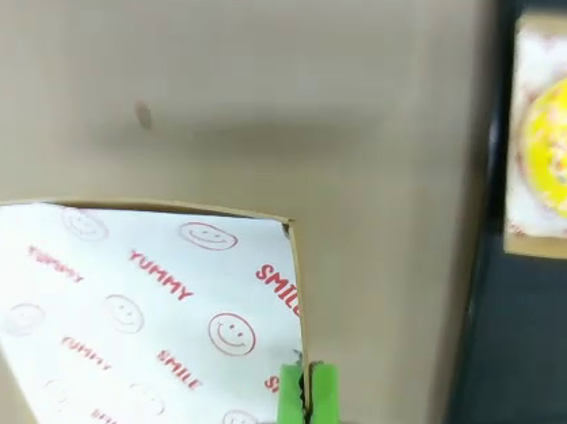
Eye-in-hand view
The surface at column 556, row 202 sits 0.27 metres from the camera.
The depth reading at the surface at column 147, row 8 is 0.31 metres.
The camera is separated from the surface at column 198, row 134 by 0.32 metres.
